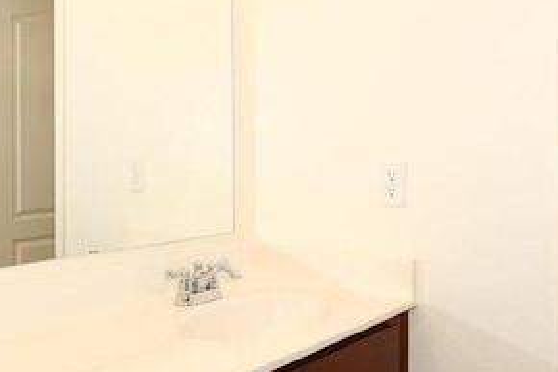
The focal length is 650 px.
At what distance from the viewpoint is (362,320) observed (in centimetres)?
151

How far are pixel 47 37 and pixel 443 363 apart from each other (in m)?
1.28

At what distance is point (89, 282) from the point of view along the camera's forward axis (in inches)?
60.3

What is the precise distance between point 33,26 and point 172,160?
21.5 inches

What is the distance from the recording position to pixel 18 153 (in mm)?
1448

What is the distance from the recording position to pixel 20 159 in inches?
57.2

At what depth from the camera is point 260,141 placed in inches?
79.5

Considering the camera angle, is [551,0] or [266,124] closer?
[551,0]

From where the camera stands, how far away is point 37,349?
127 cm

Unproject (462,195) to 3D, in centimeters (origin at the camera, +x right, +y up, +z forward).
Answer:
(45, -2, 166)

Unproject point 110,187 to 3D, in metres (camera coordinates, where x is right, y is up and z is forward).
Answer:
(-0.44, 0.00, 1.66)

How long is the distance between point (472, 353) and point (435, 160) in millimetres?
483

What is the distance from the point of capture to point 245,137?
2020 mm

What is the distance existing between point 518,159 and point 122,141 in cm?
99

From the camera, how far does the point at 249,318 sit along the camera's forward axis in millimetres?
1737

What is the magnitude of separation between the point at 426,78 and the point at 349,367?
75 cm

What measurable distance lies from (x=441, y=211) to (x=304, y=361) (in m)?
0.58

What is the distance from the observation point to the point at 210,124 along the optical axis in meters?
1.94

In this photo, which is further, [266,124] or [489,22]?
[266,124]

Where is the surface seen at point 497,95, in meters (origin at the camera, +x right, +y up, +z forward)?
(0.52, 0.22, 1.61)

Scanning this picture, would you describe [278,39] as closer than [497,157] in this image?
No
